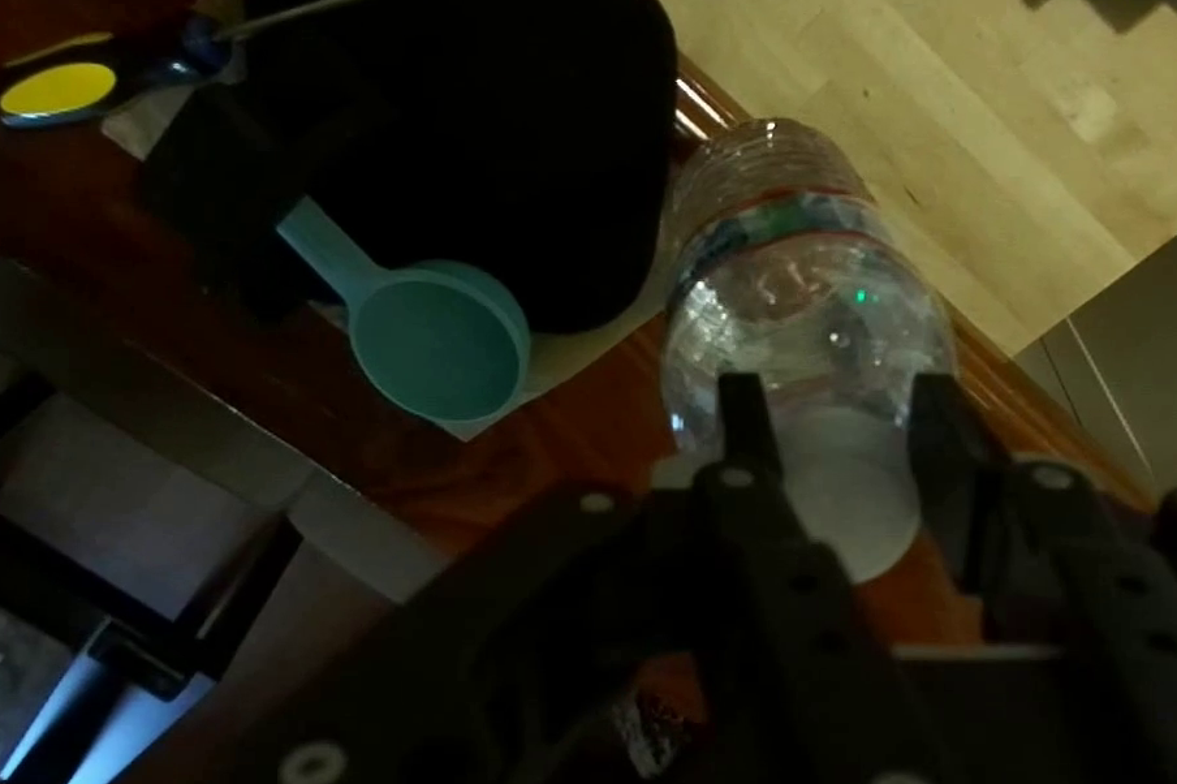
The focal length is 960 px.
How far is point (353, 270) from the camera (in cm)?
35.8
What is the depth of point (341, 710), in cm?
8.6
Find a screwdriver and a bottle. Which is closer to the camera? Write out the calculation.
Screwdriver: pixel (87, 74), depth ≈ 34.9 cm
Bottle: pixel (805, 309), depth ≈ 18.6 cm
Compare the depths: 18.6 < 34.9
Closer: bottle
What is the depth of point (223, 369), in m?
0.435
